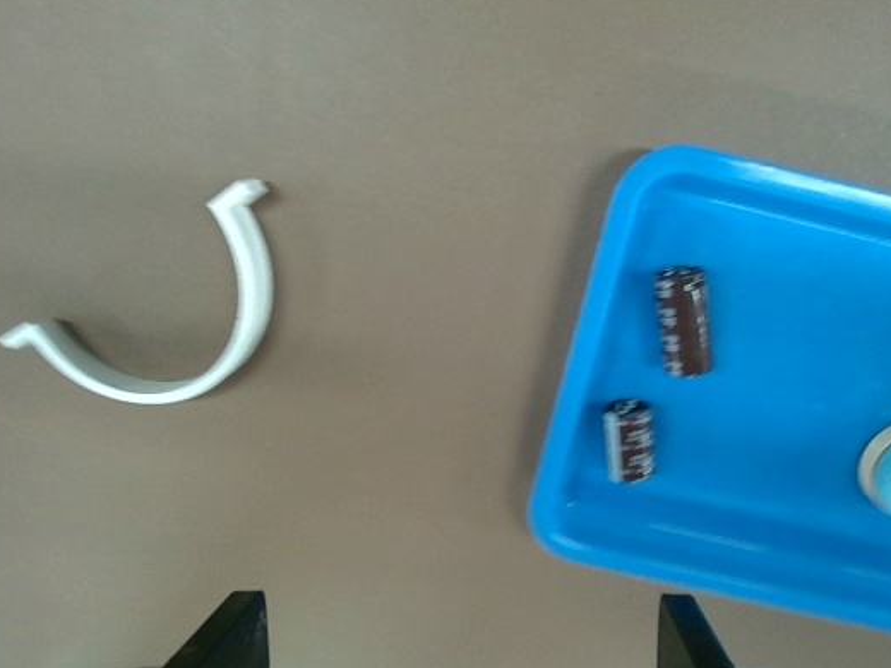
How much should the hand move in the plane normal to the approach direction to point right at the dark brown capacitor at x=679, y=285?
Move the gripper 10.9 centimetres to the right and 9.6 centimetres up.
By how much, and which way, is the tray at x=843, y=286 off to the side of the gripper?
For the tray: 21.5 centimetres to the right.
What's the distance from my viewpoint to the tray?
It's about 39.9 centimetres away.
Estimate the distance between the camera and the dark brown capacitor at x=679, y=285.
Around 37.7 centimetres.
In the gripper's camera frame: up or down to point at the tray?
I'd say up.
